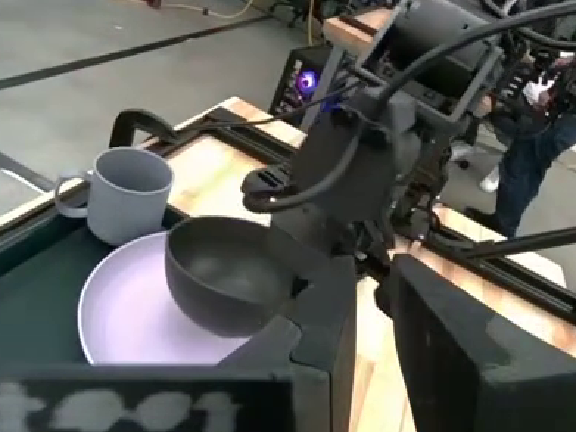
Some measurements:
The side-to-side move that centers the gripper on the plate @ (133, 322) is 21.2 centimetres to the left.
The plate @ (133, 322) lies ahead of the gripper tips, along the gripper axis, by 30.4 centimetres.
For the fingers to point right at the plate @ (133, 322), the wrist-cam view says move down.
